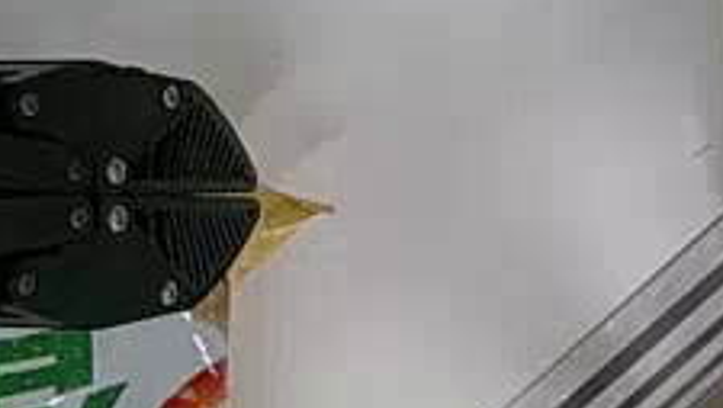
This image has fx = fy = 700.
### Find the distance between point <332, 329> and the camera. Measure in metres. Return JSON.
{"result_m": 0.372}

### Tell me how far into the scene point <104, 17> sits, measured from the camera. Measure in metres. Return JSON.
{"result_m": 0.206}

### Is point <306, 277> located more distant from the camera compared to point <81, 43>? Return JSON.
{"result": true}

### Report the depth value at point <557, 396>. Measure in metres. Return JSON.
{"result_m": 3.316}

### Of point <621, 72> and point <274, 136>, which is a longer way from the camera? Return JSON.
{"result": "point <621, 72>"}

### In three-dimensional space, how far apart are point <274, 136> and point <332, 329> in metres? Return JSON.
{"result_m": 0.141}

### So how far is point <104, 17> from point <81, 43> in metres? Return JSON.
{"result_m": 0.010}

